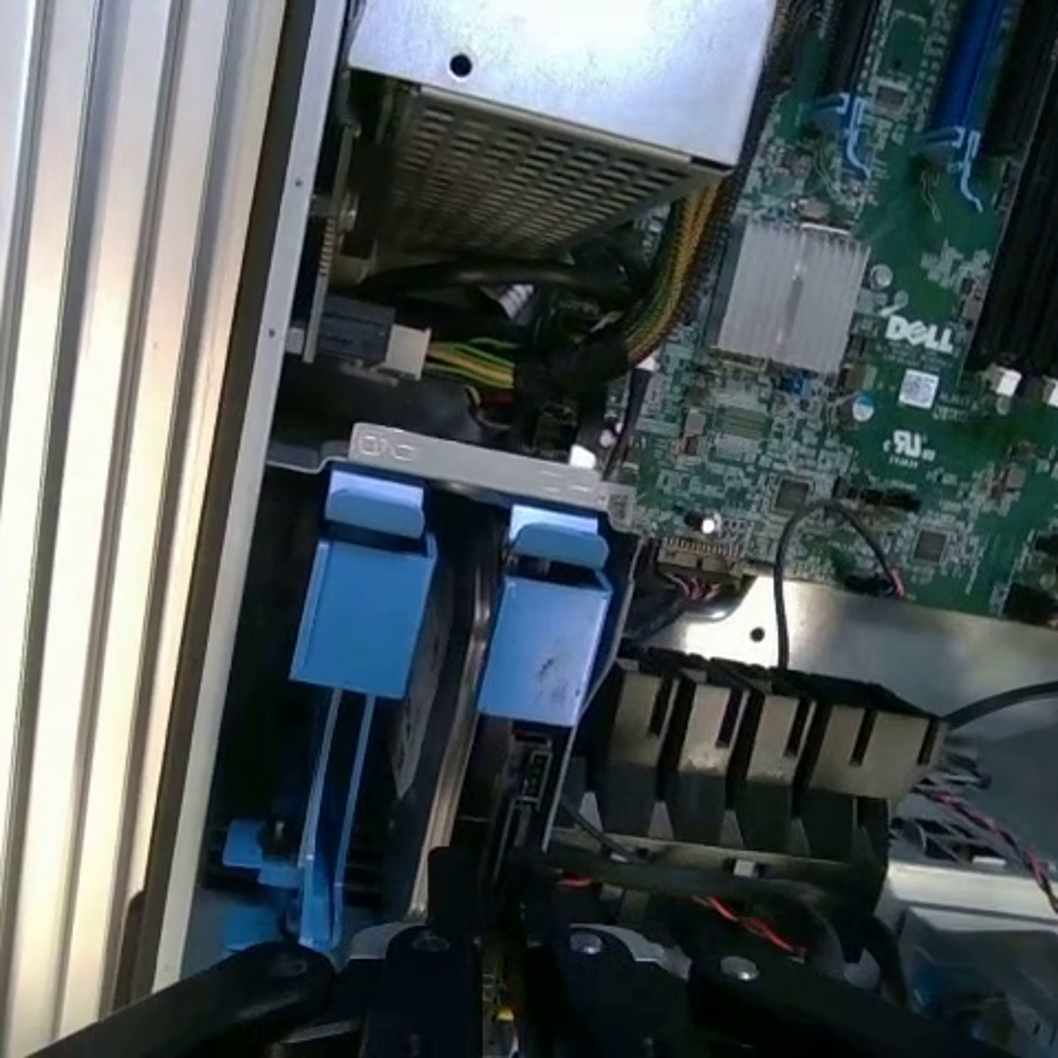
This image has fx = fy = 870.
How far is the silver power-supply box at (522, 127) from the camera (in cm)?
14.0
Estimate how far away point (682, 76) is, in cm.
12.9
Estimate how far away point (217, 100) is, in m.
0.274
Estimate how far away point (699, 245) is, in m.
0.202
